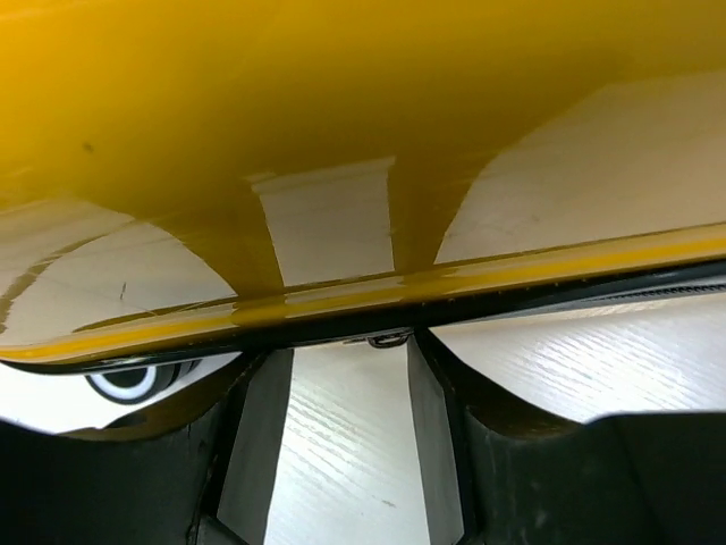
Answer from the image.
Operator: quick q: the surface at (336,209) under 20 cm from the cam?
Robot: yes
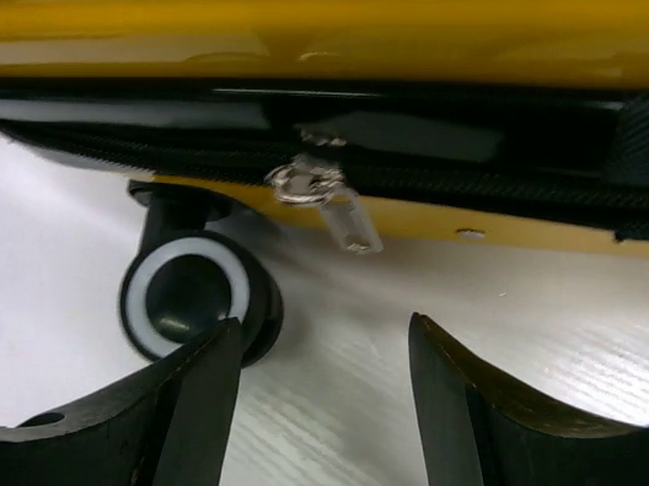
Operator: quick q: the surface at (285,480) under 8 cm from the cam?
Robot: no
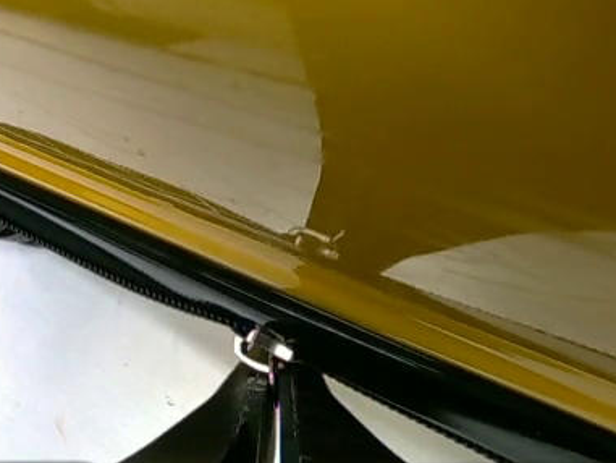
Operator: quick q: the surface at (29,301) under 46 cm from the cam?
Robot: yes
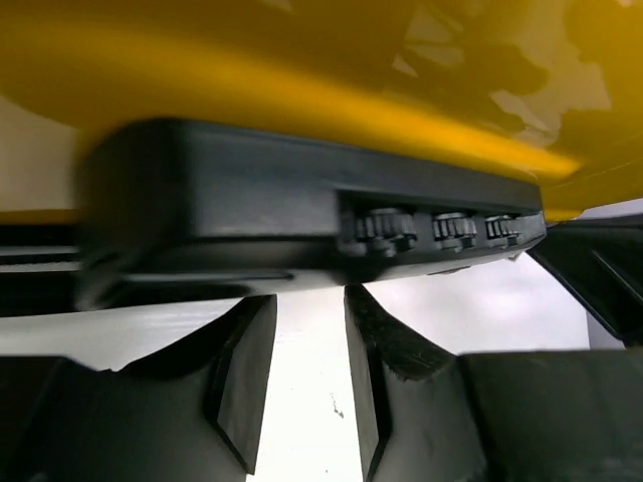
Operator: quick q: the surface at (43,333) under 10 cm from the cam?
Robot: no
